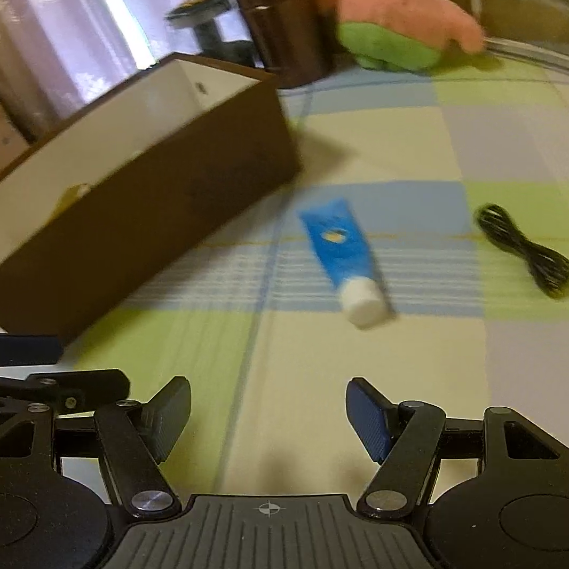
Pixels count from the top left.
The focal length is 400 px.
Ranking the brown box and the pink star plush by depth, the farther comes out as the pink star plush.
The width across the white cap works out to 0.030 m.
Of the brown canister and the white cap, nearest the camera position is the white cap.
